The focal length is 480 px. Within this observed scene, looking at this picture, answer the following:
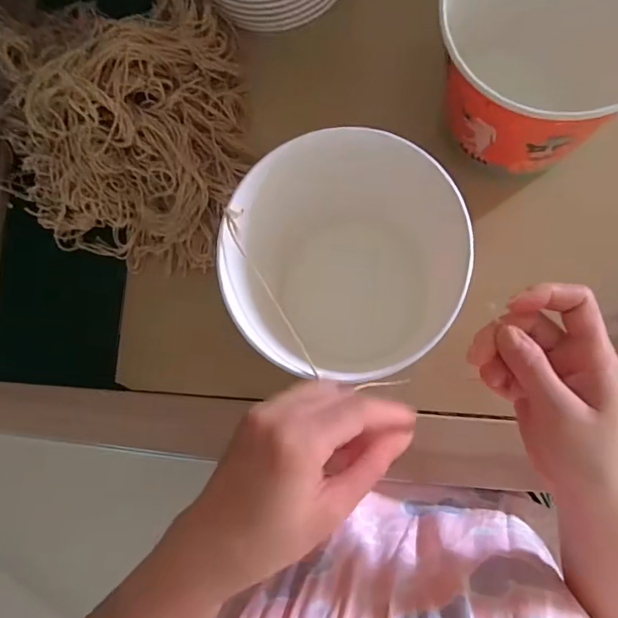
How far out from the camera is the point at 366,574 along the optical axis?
1.063ft

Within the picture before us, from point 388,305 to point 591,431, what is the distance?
0.217m

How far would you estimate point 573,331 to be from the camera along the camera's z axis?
0.857 feet

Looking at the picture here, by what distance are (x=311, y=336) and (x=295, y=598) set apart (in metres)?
0.213

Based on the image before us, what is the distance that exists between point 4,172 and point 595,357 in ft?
1.765

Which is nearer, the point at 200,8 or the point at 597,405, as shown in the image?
the point at 597,405

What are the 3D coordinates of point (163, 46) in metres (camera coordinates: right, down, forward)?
(-0.125, -0.226, 0.430)

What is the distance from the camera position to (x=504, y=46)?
0.431m

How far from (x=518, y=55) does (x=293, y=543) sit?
441 mm

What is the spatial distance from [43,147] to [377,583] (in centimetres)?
44.4

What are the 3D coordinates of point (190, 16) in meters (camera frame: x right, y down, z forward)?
(-0.104, -0.259, 0.442)

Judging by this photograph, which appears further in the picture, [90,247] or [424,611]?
[90,247]

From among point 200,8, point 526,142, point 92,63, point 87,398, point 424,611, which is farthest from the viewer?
point 87,398

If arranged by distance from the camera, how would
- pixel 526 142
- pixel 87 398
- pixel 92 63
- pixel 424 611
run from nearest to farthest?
1. pixel 424 611
2. pixel 526 142
3. pixel 92 63
4. pixel 87 398

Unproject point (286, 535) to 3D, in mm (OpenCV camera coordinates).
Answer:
(-10, 109, 231)

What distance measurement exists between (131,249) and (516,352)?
35.9cm

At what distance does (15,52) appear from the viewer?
45.1 centimetres

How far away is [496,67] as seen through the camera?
0.447 m

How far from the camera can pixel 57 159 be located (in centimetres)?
44.0

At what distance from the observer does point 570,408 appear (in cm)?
24.8

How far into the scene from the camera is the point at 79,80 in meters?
0.395

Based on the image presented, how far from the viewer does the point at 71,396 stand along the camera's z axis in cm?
52.4

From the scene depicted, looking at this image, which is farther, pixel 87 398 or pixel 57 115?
pixel 87 398
